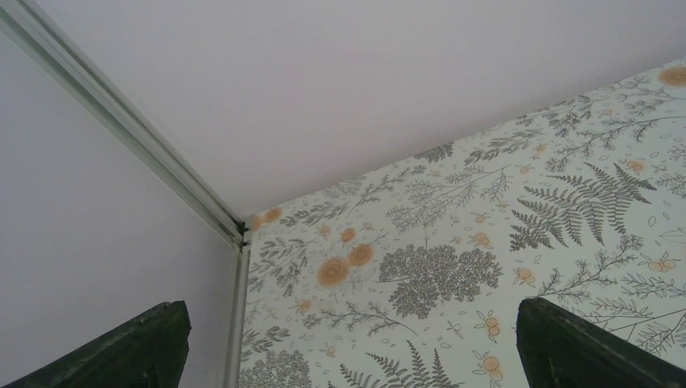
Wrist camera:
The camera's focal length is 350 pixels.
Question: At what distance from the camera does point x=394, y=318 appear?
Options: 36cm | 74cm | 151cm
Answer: 36cm

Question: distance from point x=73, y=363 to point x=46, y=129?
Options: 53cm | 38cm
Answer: 38cm

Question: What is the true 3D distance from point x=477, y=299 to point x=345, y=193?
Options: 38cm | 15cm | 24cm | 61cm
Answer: 24cm

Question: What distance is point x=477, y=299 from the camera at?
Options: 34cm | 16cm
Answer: 34cm

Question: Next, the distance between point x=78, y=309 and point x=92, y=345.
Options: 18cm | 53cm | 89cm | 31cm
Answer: 31cm

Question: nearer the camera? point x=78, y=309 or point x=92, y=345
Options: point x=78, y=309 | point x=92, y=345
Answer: point x=92, y=345

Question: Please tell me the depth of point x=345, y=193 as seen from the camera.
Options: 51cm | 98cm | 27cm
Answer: 51cm

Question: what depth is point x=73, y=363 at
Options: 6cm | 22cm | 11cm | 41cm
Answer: 6cm

